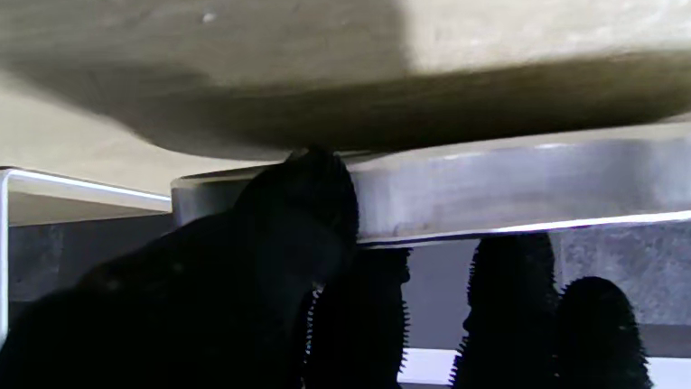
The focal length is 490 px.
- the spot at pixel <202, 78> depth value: 4 in
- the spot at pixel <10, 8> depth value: 3 in
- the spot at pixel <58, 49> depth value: 4 in
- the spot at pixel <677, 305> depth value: 15 in
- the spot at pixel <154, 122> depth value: 6 in
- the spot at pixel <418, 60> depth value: 4 in
